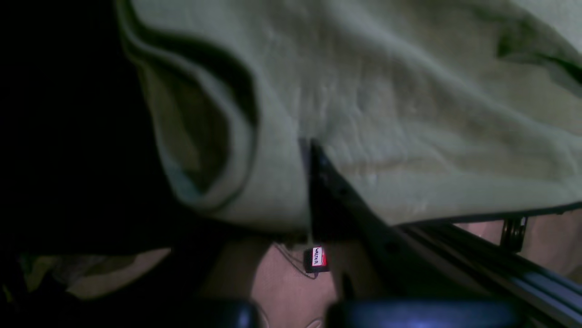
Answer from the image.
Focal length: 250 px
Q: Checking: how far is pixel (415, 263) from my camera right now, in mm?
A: 58 mm
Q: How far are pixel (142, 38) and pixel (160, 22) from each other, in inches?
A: 0.4 in
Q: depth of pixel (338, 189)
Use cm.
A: 8.4 cm
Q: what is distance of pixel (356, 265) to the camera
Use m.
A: 0.070 m
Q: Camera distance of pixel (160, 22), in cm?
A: 9.6 cm
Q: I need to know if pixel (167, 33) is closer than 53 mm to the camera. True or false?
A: False
